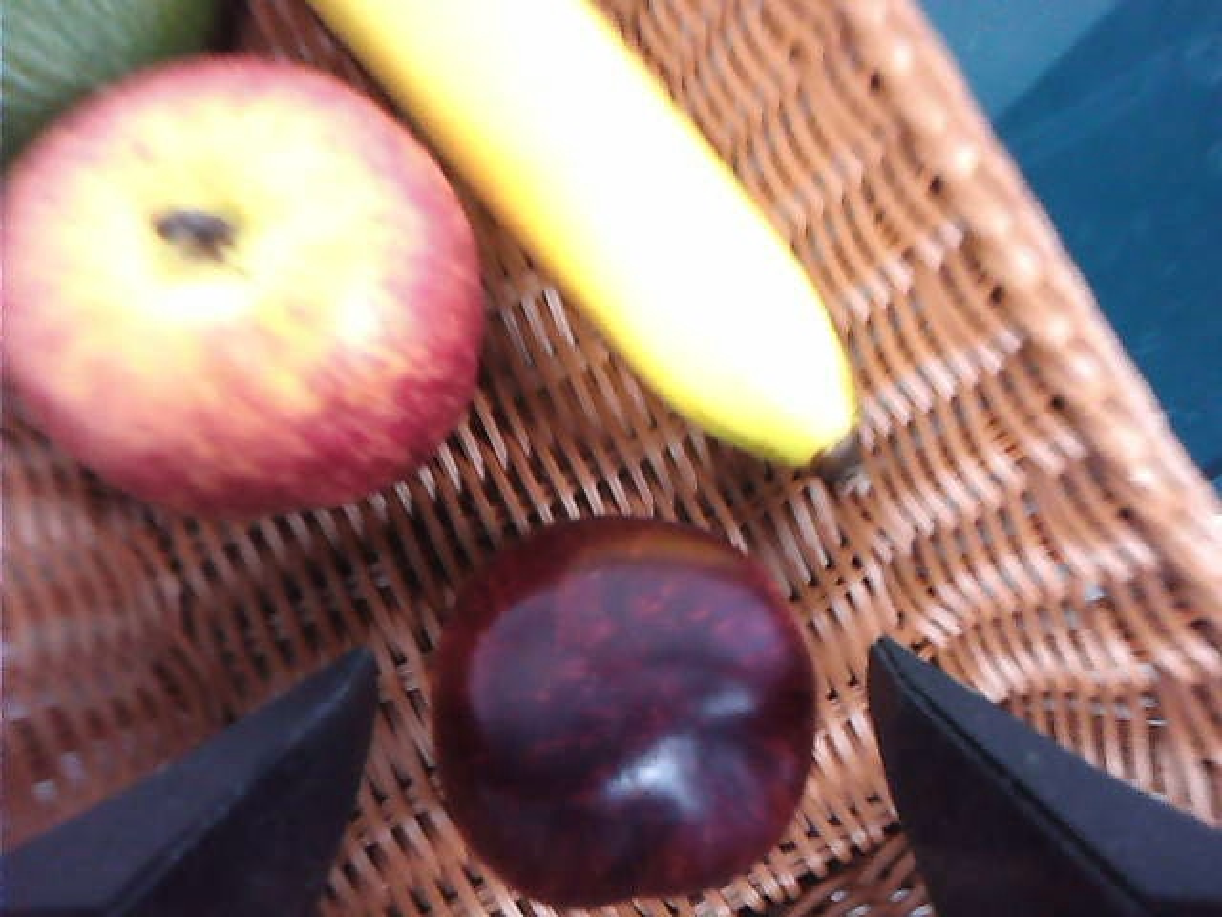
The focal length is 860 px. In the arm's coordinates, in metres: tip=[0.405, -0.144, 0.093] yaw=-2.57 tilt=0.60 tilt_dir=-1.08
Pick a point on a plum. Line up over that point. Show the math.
Plum: pixel (625, 686)
Where the gripper would land: (632, 668)
Error right in the picture ≈ -0.001 m
Error up in the picture ≈ -0.003 m
Picture right, in the arm's axes = (cos(yaw), sin(yaw)) = (cos(-2.57), sin(-2.57)) = (-0.841, -0.541)
Picture up, in the arm's axes = (-sin(yaw), cos(yaw)) = (0.541, -0.841)
Move = error right * picture right + error up * picture up = -0.001 * (-0.841, -0.541) + (-0.003) * (0.541, -0.841) = (-0.001, 0.003) m
Goal = tip + move = (0.405, -0.144) + (-0.001, 0.003) = (0.404, -0.141) m
Length of the move = sqrt((-0.001)^2 + 0.003^2) = 0.003 m
Already lined up (within 0.02 m)? 0.003 < 0.02, so yes
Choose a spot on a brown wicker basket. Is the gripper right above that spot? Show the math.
Brown wicker basket: pixel (1028, 535)
Where the gripper would land: (632, 668)
Error right in the picture ≈ 0.071 m
Error up in the picture ≈ 0.022 m
Picture right, in the arm's axes = (cos(yaw), sin(yaw)) = (cos(-2.57), sin(-2.57)) = (-0.841, -0.541)
Picture up, in the arm's axes = (-sin(yaw), cos(yaw)) = (0.541, -0.841)
Move = error right * picture right + error up * picture up = 0.071 * (-0.841, -0.541) + 0.022 * (0.541, -0.841) = (-0.048, -0.057) m
Goal = tip + move = (0.405, -0.144) + (-0.048, -0.057) = (0.357, -0.201) m
Length of the move = sqrt((-0.048)^2 + (-0.057)^2) = 0.075 m
Lined up (within 0.02 m)? 0.075 >= 0.02, so no
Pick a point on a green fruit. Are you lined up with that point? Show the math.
Green fruit: pixel (65, 46)
Where the gripper would land: (632, 668)
Error right in the picture ≈ -0.088 m
Error up in the picture ≈ 0.096 m
Picture right, in the arm's axes = (cos(yaw), sin(yaw)) = (cos(-2.57), sin(-2.57)) = (-0.841, -0.541)
Picture up, in the arm's axes = (-sin(yaw), cos(yaw)) = (0.541, -0.841)
Move = error right * picture right + error up * picture up = -0.088 * (-0.841, -0.541) + 0.096 * (0.541, -0.841) = (0.126, -0.033) m
Goal = tip + move = (0.405, -0.144) + (0.126, -0.033) = (0.531, -0.177) m
Length of the move = sqrt(0.126^2 + (-0.033)^2) = 0.130 m
Lined up (within 0.02 m)? 0.130 >= 0.02, so no
